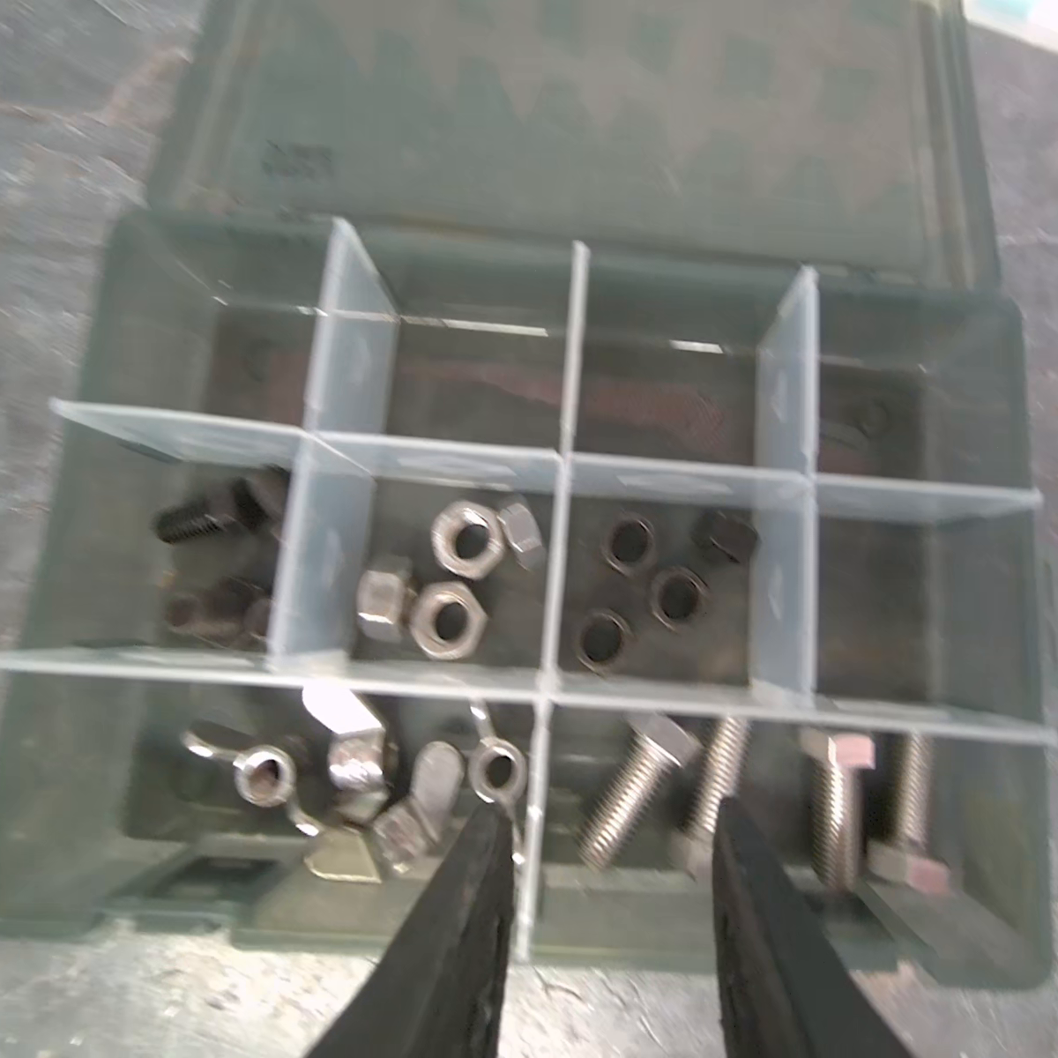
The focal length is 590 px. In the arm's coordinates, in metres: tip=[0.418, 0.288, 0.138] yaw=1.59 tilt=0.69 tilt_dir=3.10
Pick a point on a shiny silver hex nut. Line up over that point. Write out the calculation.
Shiny silver hex nut: at (389, 578)
Spot straight below the gripper: (590, 737)
Offset right in the image ~ -0.066 m
Offset up in the image ~ 0.050 m
Image right, in the arm's axes = (cos(yaw), sin(yaw)) = (cos(1.59), sin(1.59)) = (-0.019, 1.000)
Image up, in the arm's axes = (-sin(yaw), cos(yaw)) = (-1.000, -0.019)
Move = offset right * image right + offset up * image up = -0.066 * (-0.019, 1.000) + 0.050 * (-1.000, -0.019) = (-0.049, -0.067) m
Target = tip + move = (0.418, 0.288) + (-0.049, -0.067) = (0.369, 0.221) m
Distance to move = sqrt((-0.049)**2 + (-0.067)**2) = 0.083 m
Lined up before the move (within 0.02 m)? 0.083 >= 0.02, so no
